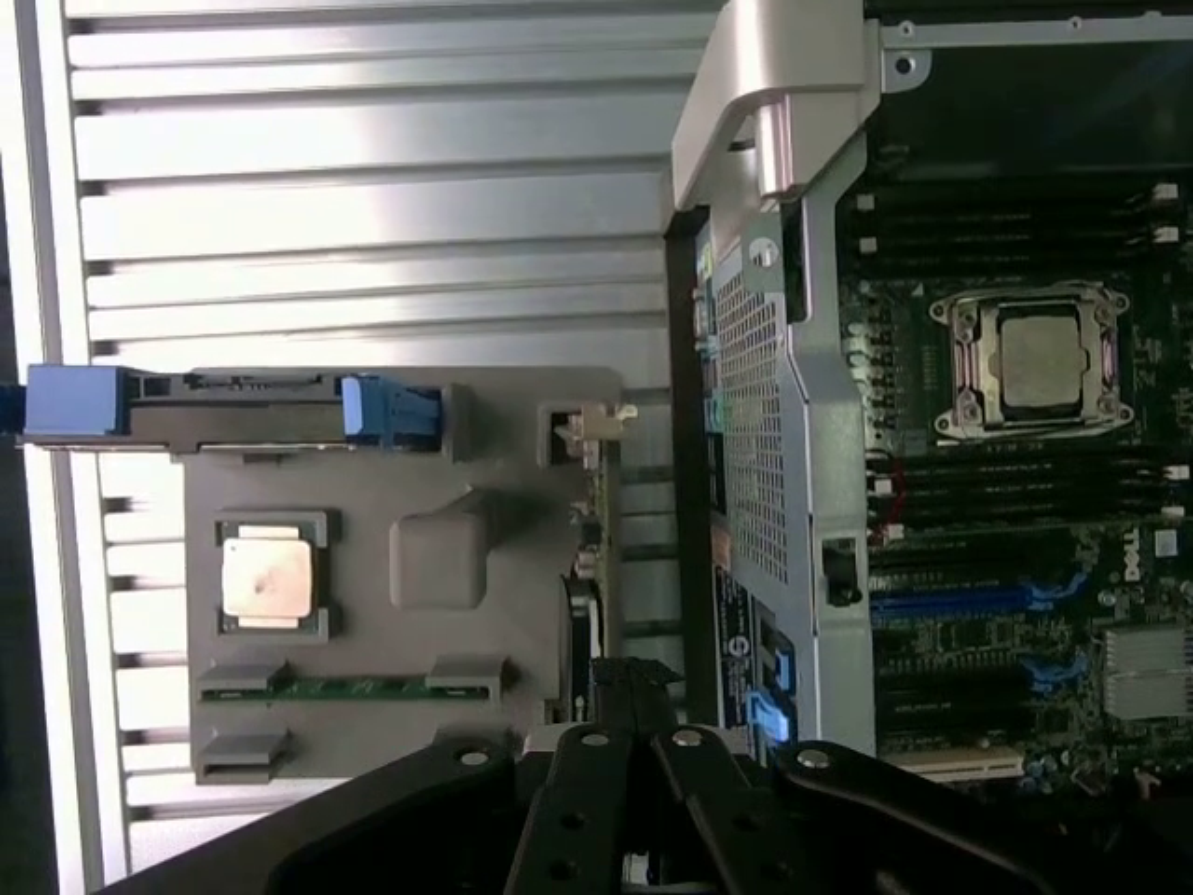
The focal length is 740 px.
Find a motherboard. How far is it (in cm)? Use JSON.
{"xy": [1016, 312], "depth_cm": 35.9}
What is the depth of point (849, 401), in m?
0.210
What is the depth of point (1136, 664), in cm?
36.0
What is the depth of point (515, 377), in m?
0.370
